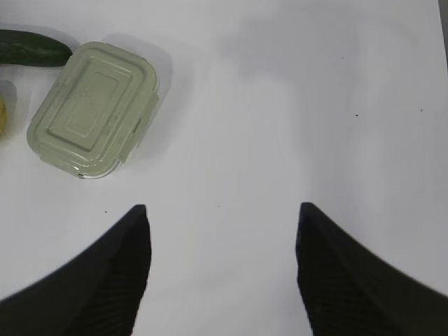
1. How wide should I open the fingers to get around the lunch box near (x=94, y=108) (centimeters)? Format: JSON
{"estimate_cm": 10.8}
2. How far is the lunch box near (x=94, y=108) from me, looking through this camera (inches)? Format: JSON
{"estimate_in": 14.3}
